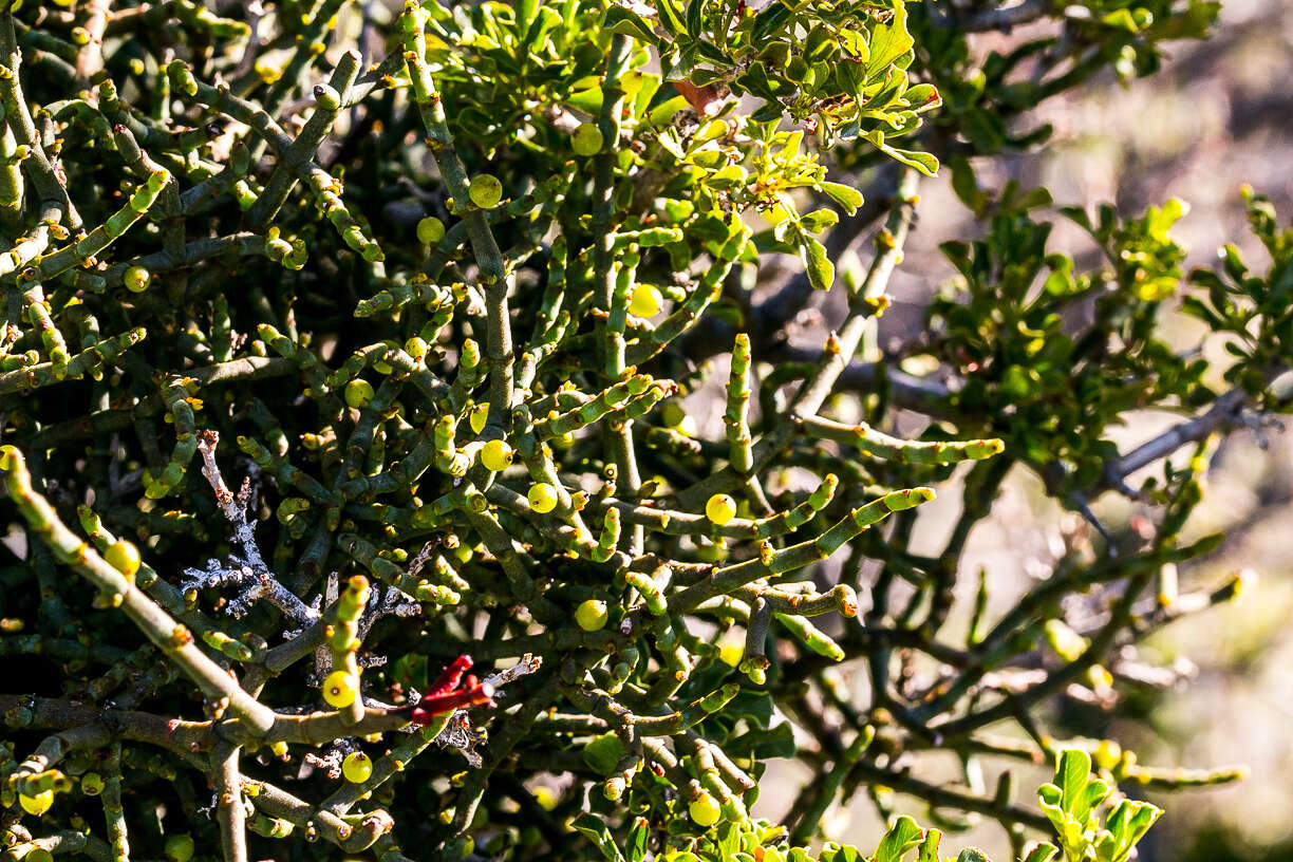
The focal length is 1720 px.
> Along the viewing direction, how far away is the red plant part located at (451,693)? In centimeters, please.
57.8 centimeters
